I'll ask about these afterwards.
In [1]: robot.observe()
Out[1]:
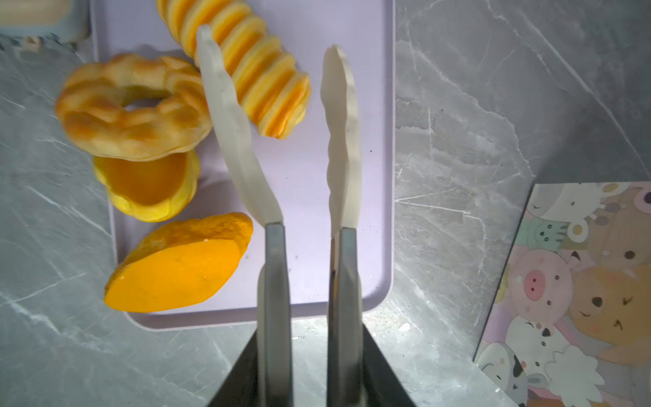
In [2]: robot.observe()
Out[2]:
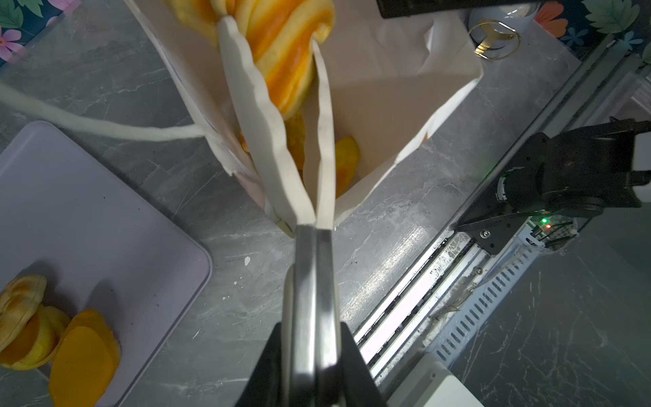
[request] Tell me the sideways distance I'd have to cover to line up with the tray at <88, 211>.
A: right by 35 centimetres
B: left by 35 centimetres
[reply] B: left by 35 centimetres
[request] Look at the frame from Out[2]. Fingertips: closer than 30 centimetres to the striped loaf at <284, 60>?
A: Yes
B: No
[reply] A: Yes
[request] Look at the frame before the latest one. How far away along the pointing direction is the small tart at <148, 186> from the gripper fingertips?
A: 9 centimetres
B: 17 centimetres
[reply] A: 9 centimetres
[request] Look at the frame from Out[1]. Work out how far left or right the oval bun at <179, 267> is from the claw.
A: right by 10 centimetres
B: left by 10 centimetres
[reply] B: left by 10 centimetres
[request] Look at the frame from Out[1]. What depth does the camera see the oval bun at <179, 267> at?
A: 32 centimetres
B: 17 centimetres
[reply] B: 17 centimetres
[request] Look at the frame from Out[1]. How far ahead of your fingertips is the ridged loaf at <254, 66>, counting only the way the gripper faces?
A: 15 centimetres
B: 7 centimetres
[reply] A: 15 centimetres
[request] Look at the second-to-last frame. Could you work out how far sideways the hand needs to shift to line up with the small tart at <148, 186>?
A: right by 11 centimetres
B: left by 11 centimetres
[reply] B: left by 11 centimetres
